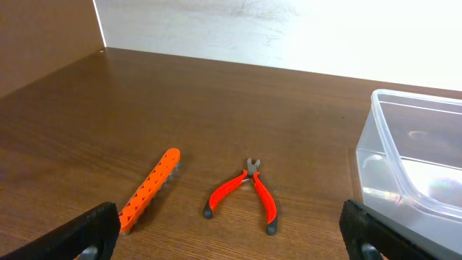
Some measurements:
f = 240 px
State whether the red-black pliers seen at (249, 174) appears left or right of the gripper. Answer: right
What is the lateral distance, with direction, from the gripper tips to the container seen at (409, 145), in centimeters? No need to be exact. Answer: 26 cm to the right
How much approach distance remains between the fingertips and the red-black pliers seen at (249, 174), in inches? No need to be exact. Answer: 7 in
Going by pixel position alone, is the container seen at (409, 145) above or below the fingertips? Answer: above
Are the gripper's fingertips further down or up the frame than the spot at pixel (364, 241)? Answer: up
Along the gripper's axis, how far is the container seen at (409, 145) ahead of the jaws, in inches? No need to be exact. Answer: 9 in
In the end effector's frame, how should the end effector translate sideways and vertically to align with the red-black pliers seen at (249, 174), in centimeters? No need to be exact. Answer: 2 cm to the right, 12 cm down
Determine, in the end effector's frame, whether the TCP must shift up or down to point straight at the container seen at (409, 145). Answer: down
